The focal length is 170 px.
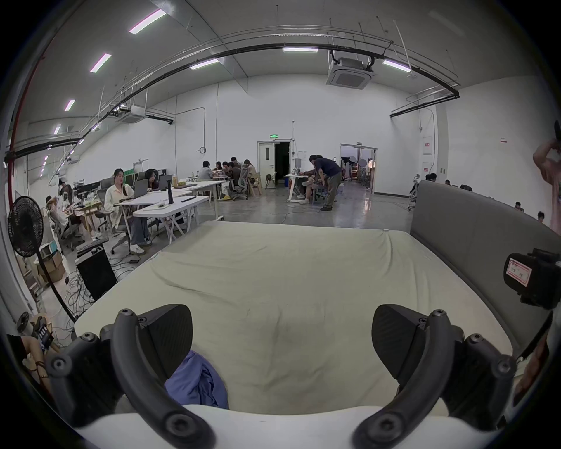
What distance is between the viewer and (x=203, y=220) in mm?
3072

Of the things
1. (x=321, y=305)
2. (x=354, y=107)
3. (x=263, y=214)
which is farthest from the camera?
(x=354, y=107)

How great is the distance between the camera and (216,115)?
6288 millimetres

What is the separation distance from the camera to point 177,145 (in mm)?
6957

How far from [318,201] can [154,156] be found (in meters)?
9.298

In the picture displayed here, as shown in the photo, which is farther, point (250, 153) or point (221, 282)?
point (250, 153)

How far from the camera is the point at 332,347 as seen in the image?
1.360 feet

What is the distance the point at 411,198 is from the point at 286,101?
6.134m

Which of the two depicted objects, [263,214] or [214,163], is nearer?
[263,214]

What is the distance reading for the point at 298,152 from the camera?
6.551 m

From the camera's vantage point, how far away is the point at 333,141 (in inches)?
244.15

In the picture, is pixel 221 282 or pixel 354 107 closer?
pixel 221 282

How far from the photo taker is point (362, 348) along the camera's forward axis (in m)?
0.394

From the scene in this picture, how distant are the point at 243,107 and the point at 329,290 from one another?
7.921 meters

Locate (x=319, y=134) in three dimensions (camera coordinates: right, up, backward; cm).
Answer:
(160.4, 378.8, -617.8)

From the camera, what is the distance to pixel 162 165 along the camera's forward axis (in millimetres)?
7405

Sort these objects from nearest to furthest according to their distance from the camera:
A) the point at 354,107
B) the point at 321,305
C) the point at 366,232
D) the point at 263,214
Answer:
the point at 321,305 < the point at 366,232 < the point at 263,214 < the point at 354,107

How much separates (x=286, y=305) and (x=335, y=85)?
191.75 inches

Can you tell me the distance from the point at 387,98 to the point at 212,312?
9116 mm

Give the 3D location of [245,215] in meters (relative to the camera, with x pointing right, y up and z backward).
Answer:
(-0.747, 0.194, -3.451)

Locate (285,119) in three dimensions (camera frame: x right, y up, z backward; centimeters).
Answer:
(20.5, 443.1, -613.0)

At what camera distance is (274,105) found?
5.938m

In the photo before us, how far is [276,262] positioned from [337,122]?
714.9cm
